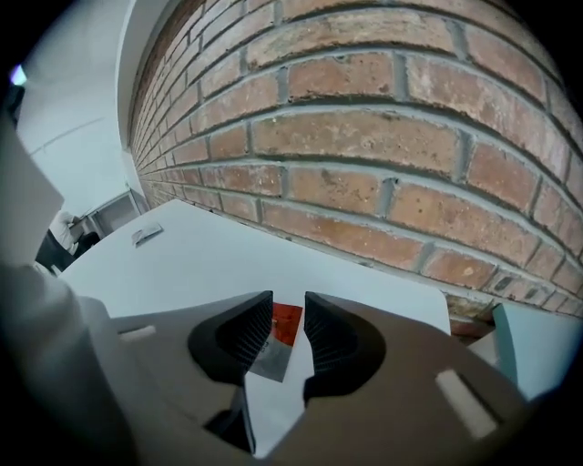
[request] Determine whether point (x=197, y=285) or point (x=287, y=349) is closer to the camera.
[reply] Point (x=287, y=349)
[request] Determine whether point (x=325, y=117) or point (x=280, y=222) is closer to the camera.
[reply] Point (x=325, y=117)
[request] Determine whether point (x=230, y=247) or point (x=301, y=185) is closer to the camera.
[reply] Point (x=301, y=185)
